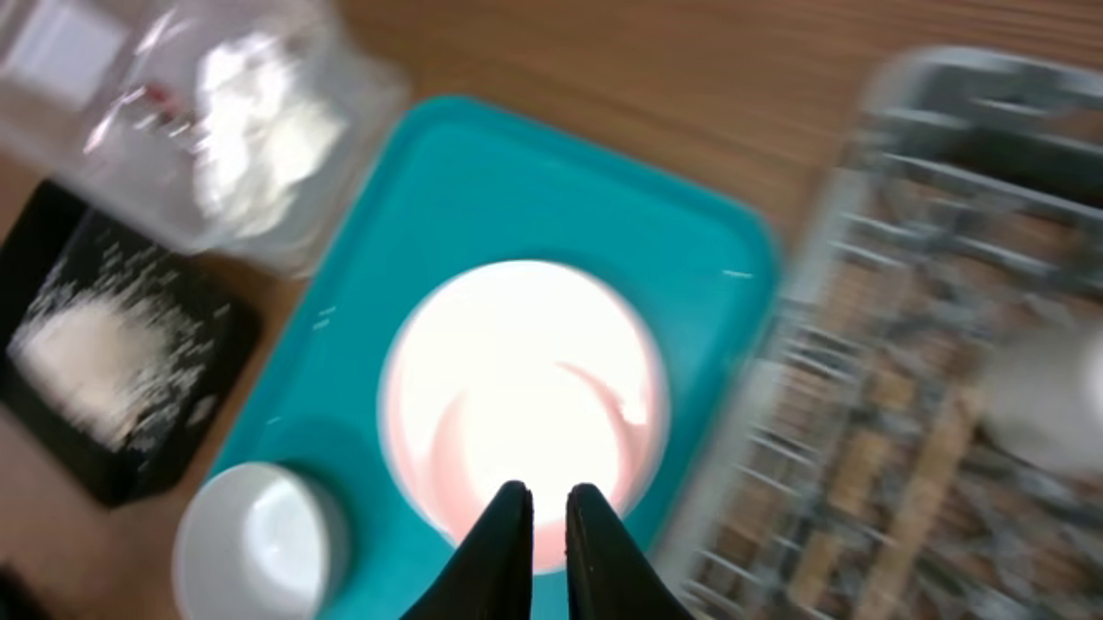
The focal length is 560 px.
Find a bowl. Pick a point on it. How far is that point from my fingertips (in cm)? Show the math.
Where the fingertips would meet: pixel (545, 513), depth ≈ 9.5 cm
Bowl: pixel (259, 558), depth ≈ 41.0 cm
Ahead = object depth - fingertip depth = 41.0 - 9.5 = 31.5 cm
Right of the fingertips ≈ -21.2 cm
Down from the fingertips ≈ 15.1 cm
Total distance = √(ahead² + right² + down²) = √(31.5² + (-21.2)² + 15.1²) = 40.9 cm
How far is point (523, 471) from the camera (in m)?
0.365
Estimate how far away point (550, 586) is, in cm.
35.0
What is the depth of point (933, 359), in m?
0.312
